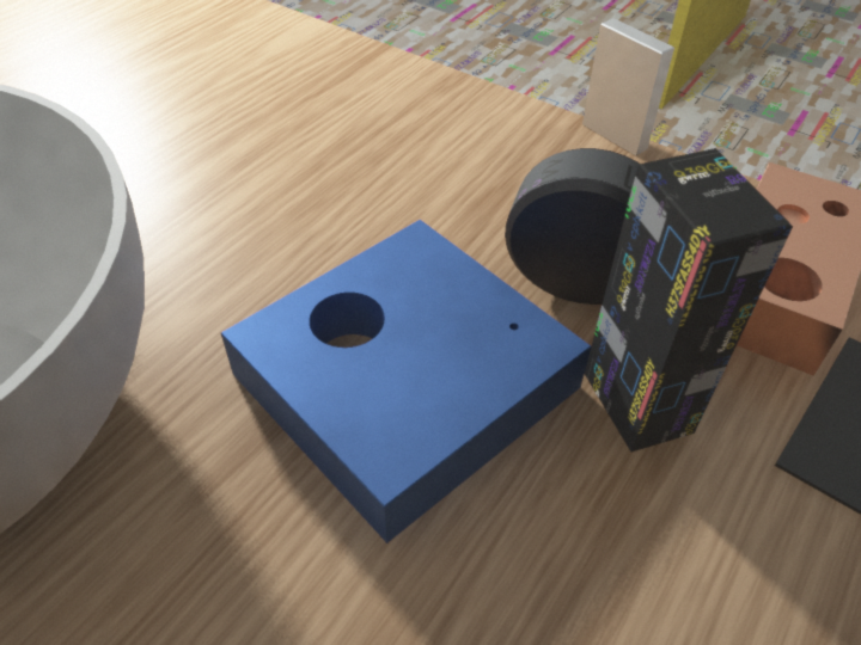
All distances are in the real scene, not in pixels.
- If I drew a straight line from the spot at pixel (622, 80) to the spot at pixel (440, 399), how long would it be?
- 0.279 m.
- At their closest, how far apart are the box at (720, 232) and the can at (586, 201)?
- 0.026 m.
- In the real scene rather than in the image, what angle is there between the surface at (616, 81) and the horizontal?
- 90°.
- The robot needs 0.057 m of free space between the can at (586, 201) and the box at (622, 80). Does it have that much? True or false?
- True.
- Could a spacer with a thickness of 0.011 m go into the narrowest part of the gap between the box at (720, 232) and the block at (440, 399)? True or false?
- False.
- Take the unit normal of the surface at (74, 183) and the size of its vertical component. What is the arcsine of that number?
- 12°.
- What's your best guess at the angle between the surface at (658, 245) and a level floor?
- 90°.
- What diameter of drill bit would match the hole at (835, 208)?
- 0.014 m.
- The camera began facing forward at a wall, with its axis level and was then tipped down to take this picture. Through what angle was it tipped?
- 48°.
